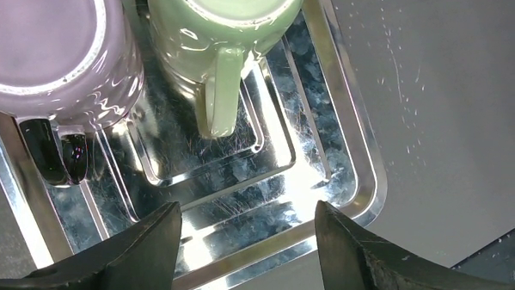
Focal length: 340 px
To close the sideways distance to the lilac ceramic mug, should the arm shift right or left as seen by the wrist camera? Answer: left
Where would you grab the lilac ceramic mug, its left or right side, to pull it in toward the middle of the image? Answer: right
